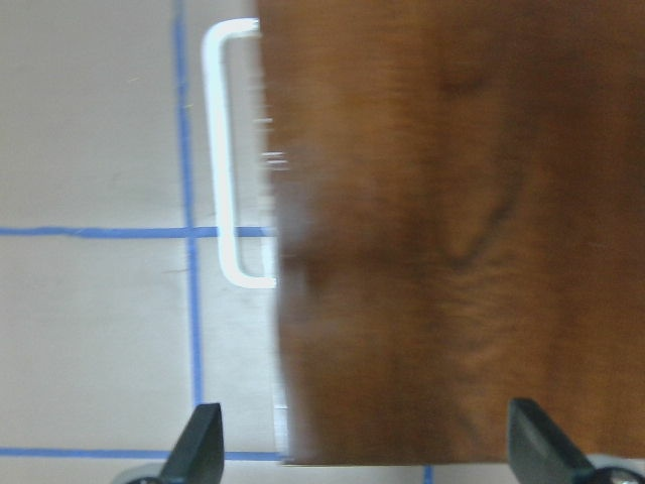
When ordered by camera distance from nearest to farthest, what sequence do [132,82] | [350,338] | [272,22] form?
[272,22] → [350,338] → [132,82]

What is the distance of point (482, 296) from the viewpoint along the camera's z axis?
0.249 m

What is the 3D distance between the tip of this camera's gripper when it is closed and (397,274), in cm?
9.8

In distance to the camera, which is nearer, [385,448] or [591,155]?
[591,155]

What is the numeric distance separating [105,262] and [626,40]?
453 mm

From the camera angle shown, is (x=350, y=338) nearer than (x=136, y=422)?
Yes

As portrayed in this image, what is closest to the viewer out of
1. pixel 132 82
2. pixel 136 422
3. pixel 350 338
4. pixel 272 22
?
pixel 272 22

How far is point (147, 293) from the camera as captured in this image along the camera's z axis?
470 mm

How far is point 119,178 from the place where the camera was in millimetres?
454

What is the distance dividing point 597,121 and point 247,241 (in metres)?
0.318

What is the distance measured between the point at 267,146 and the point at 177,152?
24.7 centimetres

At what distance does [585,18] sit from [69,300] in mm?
485

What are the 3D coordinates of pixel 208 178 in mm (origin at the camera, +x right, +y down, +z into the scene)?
(-114, -63, 454)

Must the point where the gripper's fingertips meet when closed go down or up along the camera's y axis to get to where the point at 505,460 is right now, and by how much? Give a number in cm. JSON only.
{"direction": "down", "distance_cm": 6.6}

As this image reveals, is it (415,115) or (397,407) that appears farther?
(397,407)

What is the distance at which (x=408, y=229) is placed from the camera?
0.242 metres

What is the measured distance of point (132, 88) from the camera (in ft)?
1.451

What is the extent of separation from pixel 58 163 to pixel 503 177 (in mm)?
411

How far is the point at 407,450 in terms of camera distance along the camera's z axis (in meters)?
0.262

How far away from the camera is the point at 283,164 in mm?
236

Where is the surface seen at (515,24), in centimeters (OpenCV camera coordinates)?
(9.3, -10.7, 22.8)

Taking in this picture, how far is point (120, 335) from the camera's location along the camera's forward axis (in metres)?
0.475

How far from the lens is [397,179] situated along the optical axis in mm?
238

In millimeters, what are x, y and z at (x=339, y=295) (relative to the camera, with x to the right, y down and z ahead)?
(7, 27, 247)

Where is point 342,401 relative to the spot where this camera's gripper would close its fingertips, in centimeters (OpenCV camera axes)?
(-0.3, 2.9, 9.7)

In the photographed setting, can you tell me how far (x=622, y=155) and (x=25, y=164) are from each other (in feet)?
1.615

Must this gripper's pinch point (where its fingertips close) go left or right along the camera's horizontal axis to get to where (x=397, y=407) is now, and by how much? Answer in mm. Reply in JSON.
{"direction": "right", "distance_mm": 28}
